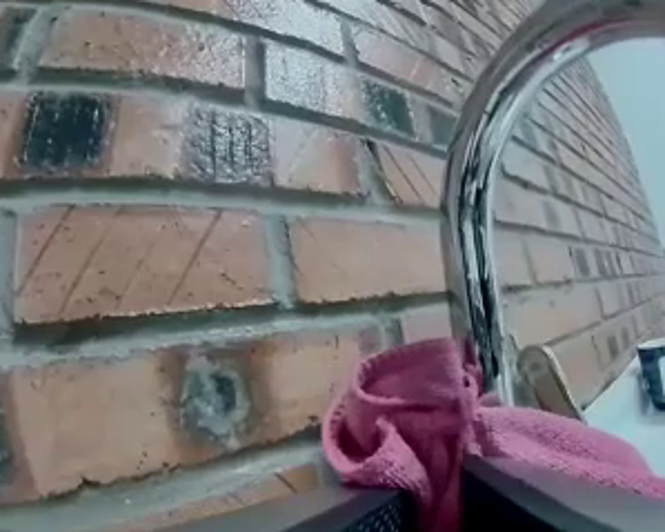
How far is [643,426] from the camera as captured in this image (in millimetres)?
257

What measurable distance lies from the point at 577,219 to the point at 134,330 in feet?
1.70

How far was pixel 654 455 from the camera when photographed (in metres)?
0.20

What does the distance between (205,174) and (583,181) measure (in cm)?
59.2

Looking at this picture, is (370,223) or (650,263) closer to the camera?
(370,223)

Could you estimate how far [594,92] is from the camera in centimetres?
89.3

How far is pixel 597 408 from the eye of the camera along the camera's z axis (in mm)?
264

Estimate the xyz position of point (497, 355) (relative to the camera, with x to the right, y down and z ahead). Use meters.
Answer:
(0.064, 0.035, 0.118)

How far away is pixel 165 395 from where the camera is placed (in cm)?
13.1

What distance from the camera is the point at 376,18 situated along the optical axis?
28.4 centimetres

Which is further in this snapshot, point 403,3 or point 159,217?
point 403,3

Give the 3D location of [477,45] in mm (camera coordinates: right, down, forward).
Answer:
(177, -309, 392)

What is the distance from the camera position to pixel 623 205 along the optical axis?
0.62 meters

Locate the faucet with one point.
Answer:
(485, 185)

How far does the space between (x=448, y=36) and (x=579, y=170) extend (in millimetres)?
340

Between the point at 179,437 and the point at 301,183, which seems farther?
the point at 301,183

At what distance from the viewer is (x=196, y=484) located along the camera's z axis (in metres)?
0.12

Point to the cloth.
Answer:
(434, 435)

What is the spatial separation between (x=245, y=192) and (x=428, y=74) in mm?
233
